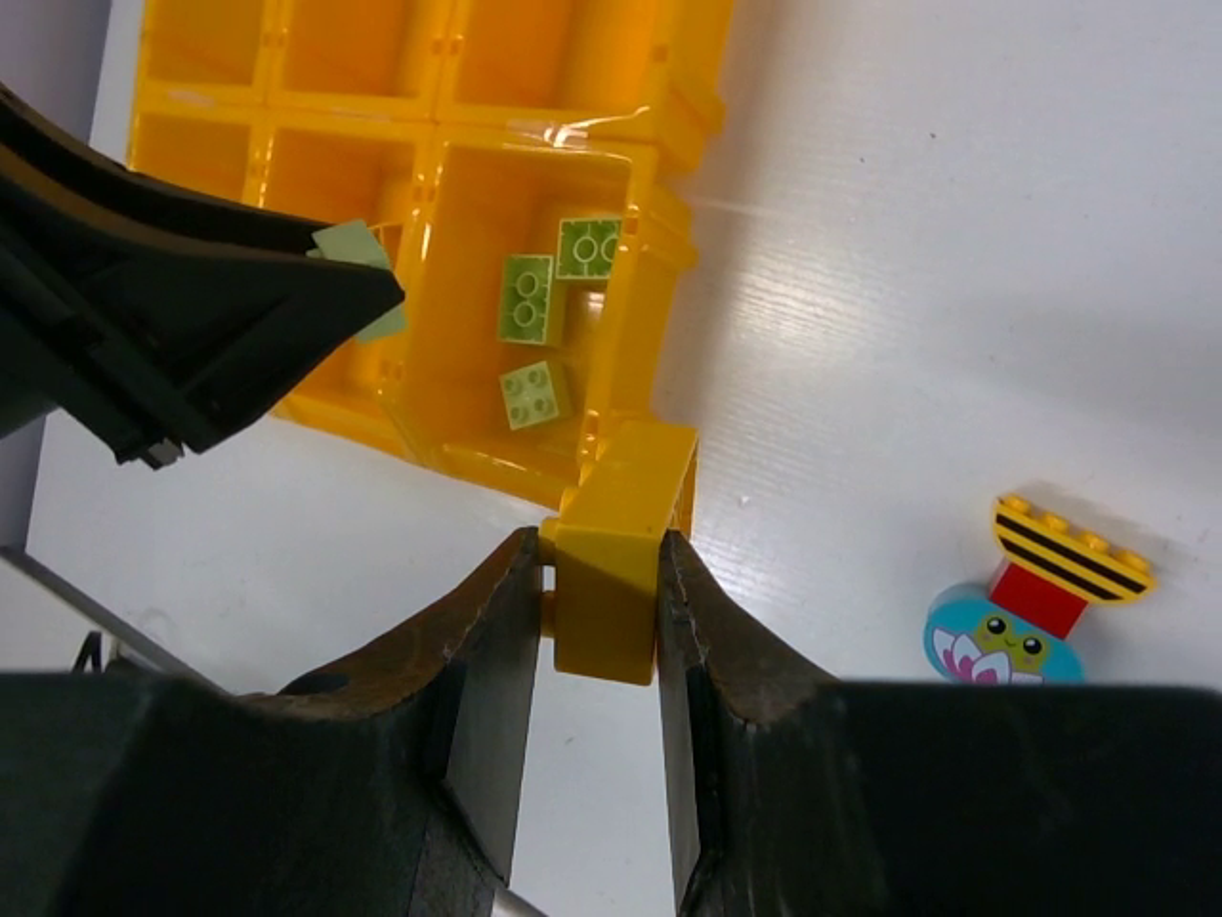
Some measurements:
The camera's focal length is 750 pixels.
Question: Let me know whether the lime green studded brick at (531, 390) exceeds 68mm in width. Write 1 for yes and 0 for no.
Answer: 0

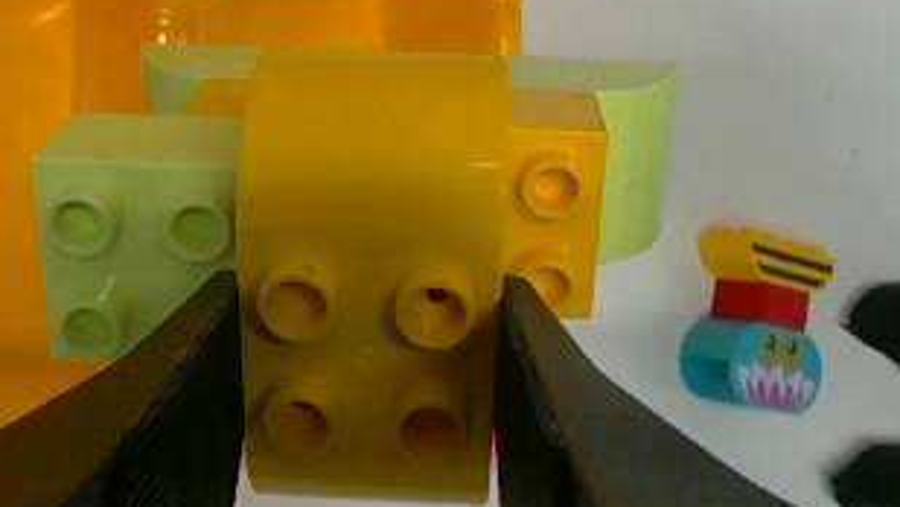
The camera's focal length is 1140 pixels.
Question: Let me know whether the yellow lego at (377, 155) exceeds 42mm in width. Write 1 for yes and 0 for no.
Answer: 0

